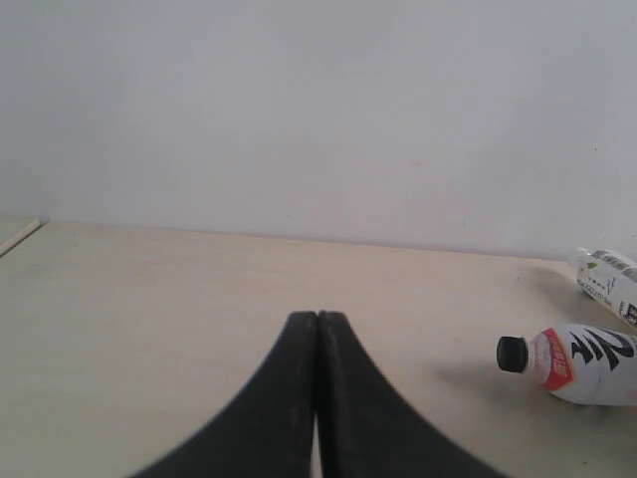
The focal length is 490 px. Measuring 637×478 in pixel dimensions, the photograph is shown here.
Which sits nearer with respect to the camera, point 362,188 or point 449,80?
point 449,80

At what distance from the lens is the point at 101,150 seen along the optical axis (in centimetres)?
67.0

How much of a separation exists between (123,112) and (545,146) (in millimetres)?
554

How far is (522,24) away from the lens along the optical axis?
0.577 m

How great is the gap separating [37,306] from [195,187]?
24.9 cm

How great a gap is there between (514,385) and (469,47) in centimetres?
38.3

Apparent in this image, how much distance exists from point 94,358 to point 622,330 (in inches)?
22.13

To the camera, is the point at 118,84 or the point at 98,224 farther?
the point at 98,224

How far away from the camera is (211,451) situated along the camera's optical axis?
63 mm

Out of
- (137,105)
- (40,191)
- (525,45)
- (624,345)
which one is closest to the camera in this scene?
(624,345)

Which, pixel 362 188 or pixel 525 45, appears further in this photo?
pixel 362 188

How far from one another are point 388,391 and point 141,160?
2.142 feet

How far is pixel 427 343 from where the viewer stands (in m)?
0.513

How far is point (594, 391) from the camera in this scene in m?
0.394

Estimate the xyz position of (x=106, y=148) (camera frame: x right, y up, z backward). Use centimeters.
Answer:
(-28.4, 9.2, -66.9)

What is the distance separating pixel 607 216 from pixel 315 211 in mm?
411

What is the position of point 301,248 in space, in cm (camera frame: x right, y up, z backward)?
(-2.2, -4.5, -70.2)

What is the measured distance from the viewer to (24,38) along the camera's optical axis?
0.601 metres

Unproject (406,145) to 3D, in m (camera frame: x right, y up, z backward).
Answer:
(0.120, 0.095, -0.654)

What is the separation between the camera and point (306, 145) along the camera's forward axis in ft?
2.158

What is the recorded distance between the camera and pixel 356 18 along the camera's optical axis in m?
0.579

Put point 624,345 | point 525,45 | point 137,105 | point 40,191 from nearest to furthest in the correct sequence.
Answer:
1. point 624,345
2. point 525,45
3. point 137,105
4. point 40,191

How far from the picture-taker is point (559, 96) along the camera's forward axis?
616mm
